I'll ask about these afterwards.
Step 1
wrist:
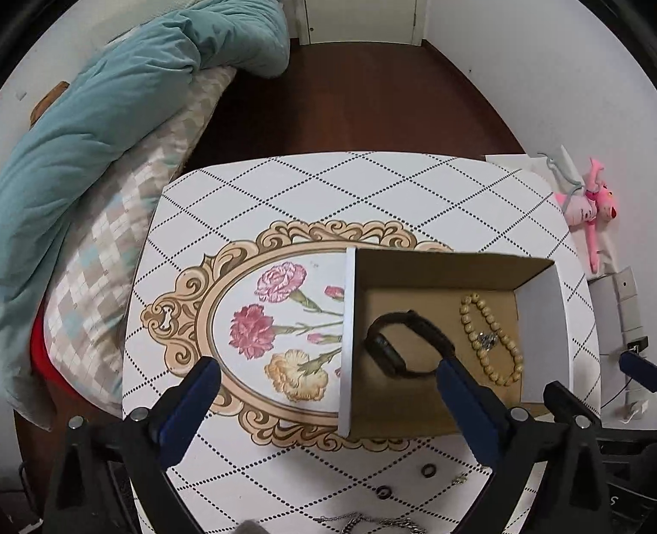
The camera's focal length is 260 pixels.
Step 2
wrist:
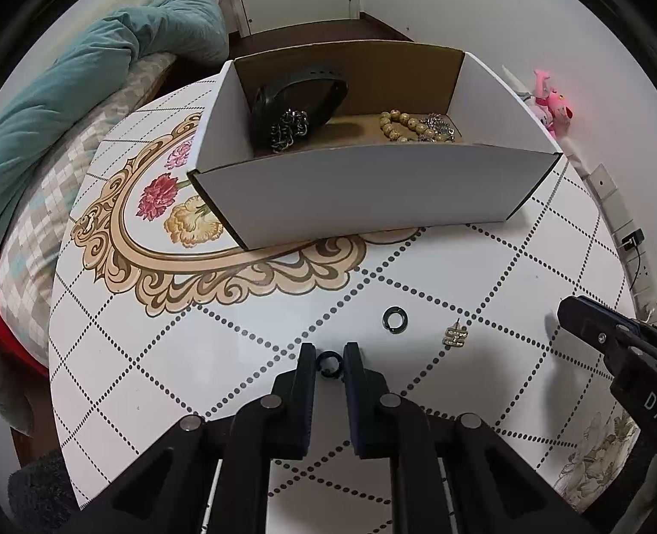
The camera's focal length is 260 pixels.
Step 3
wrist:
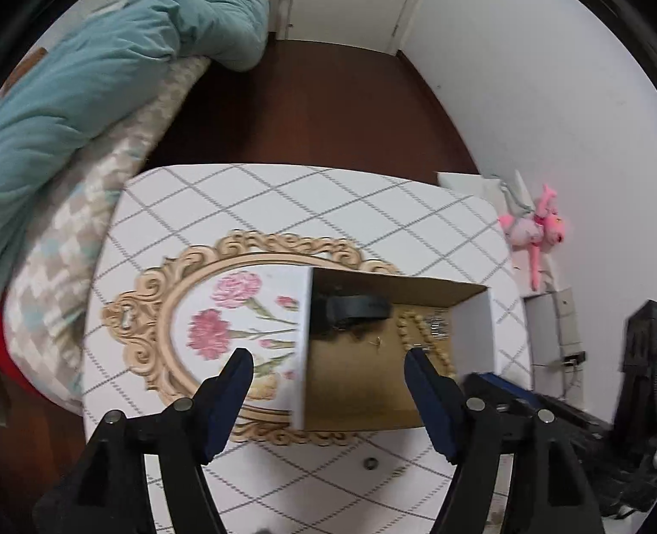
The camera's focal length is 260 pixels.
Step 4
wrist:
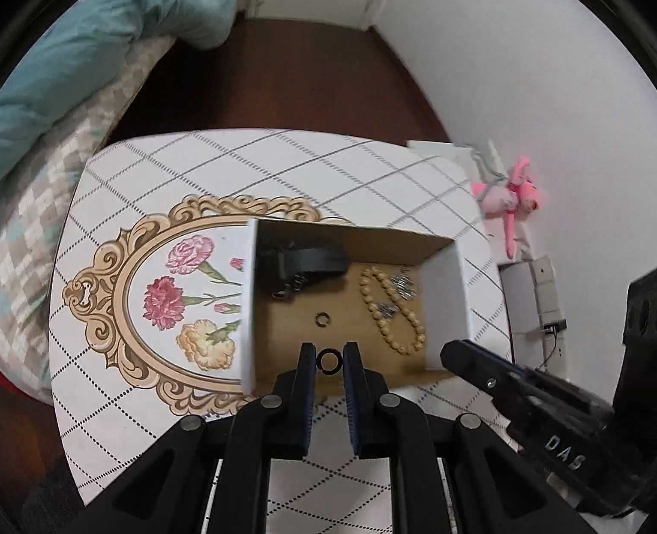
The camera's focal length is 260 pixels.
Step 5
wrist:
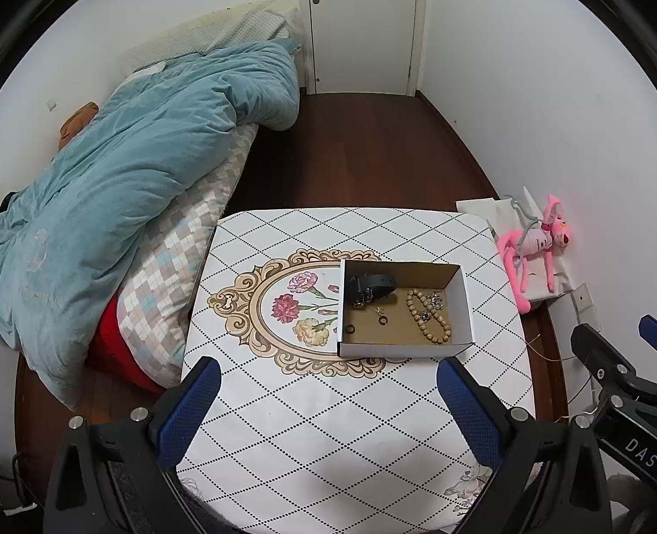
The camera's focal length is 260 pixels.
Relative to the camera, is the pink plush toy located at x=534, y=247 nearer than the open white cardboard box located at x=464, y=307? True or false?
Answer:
False
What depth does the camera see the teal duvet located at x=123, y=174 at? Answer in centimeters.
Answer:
Approx. 35.3 cm
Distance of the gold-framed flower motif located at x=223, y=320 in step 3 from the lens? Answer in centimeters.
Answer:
Approx. 23.3 cm
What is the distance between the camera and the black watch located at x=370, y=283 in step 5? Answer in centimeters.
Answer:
Approx. 35.9 cm
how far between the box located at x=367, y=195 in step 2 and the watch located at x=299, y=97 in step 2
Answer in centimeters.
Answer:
Approx. 11.5 cm
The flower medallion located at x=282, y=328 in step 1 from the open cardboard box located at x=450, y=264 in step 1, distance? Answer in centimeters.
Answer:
Approx. 14.8 cm
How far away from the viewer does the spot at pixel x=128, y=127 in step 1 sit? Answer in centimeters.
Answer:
Approx. 26.5 cm
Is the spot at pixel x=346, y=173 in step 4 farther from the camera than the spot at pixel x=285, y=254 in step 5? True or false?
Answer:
False
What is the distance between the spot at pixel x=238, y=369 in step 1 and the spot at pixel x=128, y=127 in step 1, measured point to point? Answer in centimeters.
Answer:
Approx. 37.6 cm
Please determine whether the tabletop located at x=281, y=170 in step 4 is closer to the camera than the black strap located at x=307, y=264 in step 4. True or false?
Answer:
False
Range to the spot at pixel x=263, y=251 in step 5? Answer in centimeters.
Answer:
Approx. 46.1 cm
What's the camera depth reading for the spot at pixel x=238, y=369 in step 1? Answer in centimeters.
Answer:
Approx. 20.9 cm
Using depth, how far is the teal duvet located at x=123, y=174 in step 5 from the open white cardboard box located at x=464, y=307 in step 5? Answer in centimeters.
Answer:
Approx. 60.9 cm
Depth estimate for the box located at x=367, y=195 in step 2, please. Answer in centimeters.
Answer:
Approx. 11.8 cm
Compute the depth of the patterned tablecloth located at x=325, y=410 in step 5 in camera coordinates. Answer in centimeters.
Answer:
Approx. 31.7 cm
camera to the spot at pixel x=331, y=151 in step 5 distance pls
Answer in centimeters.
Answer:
Approx. 136.9 cm
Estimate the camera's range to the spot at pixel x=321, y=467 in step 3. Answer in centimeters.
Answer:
Approx. 19.5 cm
